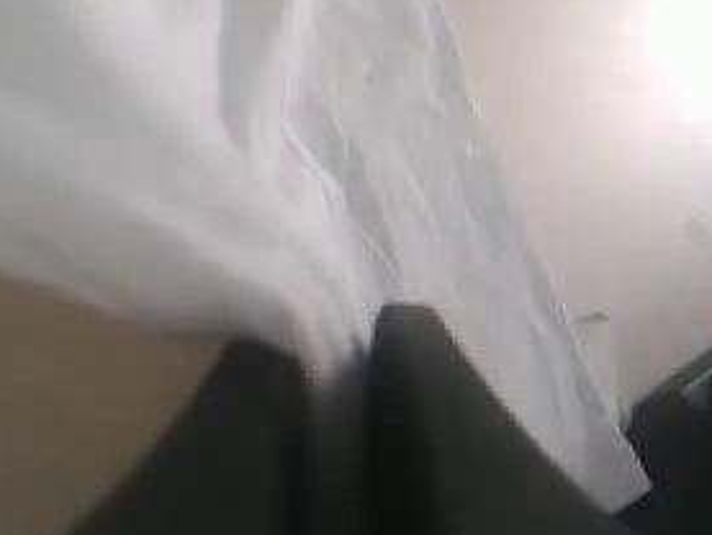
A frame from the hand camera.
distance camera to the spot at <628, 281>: 0.56 m.
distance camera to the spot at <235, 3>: 0.43 m.
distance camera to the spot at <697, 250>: 0.60 m.
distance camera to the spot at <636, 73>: 0.62 m.
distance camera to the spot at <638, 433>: 0.52 m.
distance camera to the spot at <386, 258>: 0.43 m.
